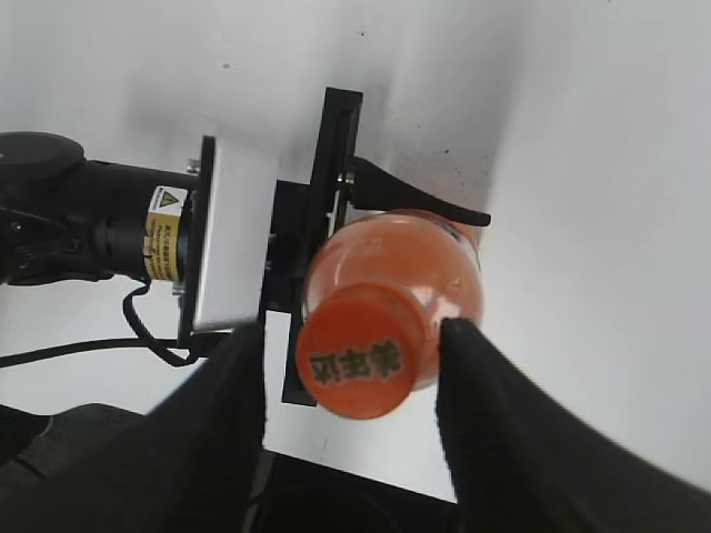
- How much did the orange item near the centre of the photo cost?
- Can't tell from the photo.
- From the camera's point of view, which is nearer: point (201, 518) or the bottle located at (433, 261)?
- point (201, 518)
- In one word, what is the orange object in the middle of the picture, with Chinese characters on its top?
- Bottle
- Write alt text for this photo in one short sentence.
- A black robotic gripper is around an orange bottle above a pale surface.
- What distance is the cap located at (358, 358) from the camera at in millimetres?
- approx. 119 mm
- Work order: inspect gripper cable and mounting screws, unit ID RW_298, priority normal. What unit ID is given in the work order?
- RW_298
